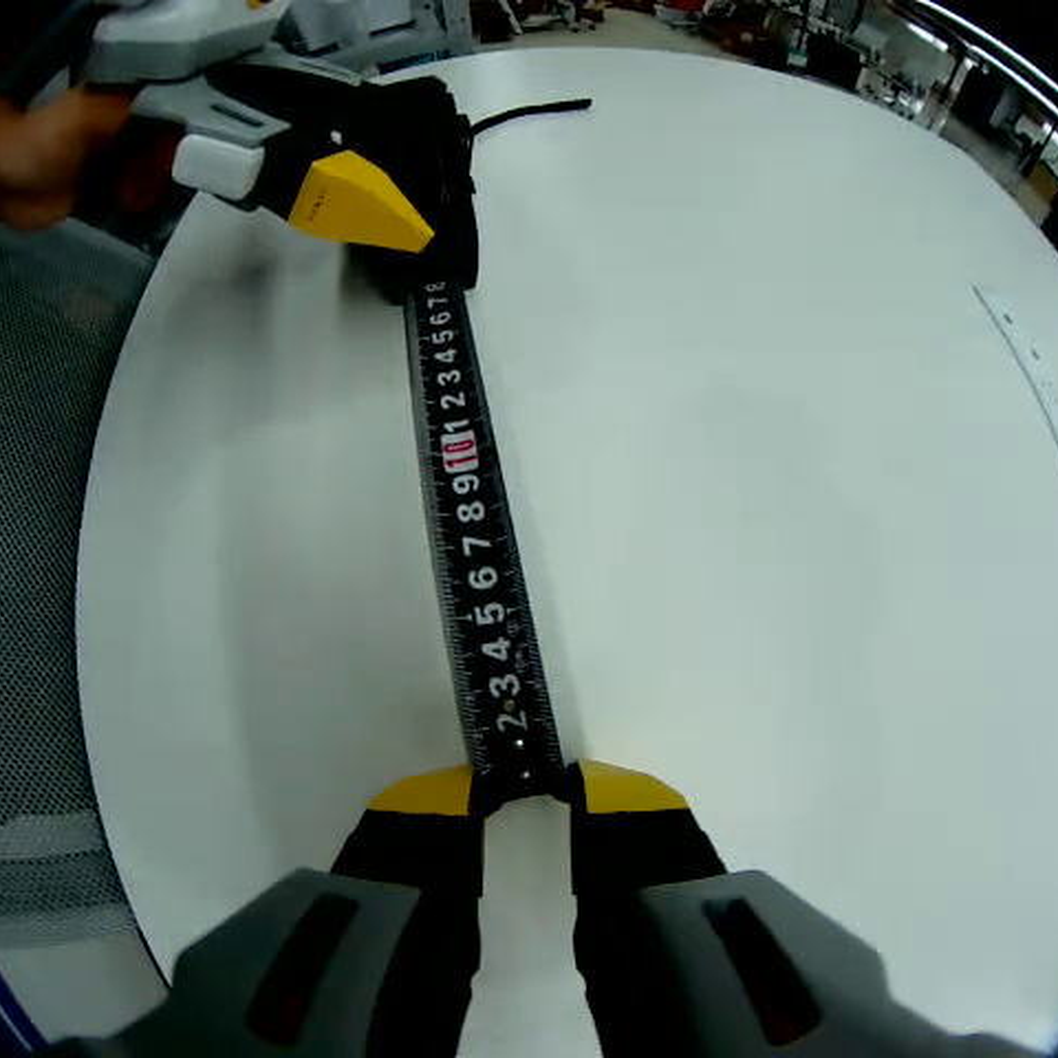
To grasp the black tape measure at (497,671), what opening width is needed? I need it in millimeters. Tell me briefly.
Edge to edge, the black tape measure at (497,671) spans 21 millimeters.
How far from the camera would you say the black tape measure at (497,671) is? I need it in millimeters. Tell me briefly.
The z-distance from the camera to the black tape measure at (497,671) is 113 millimeters.
